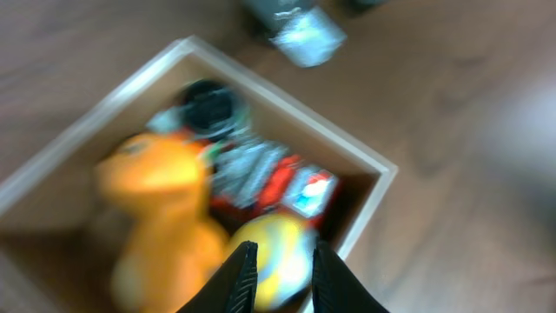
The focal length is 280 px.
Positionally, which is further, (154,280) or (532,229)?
(532,229)

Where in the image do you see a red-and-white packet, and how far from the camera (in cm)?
[303, 188], 21.5 cm

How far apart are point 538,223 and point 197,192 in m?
0.34

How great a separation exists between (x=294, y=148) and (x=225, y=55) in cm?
17.3

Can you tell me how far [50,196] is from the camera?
19.0 cm

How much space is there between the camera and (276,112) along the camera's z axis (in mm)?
221

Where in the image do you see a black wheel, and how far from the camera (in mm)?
[208, 103], 222 mm

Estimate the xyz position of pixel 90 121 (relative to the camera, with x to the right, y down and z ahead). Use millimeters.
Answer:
(-129, -24, 191)

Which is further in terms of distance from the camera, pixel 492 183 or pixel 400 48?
pixel 400 48

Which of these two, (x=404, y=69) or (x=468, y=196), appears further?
(x=404, y=69)

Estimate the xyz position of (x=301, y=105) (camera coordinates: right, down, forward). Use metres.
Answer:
(0.024, -0.059, 0.324)

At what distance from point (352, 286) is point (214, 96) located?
0.19m

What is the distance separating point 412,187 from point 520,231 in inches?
4.53

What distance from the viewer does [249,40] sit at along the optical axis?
0.36m

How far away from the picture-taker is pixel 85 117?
30.1 cm

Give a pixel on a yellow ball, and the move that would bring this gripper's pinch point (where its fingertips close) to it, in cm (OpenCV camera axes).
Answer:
(278,236), offset (0.0, 1.5, 7.6)

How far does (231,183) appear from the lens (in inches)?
8.81

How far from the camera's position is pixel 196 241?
7.28 inches

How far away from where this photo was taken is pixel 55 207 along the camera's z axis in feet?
0.65

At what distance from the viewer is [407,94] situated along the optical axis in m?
0.34
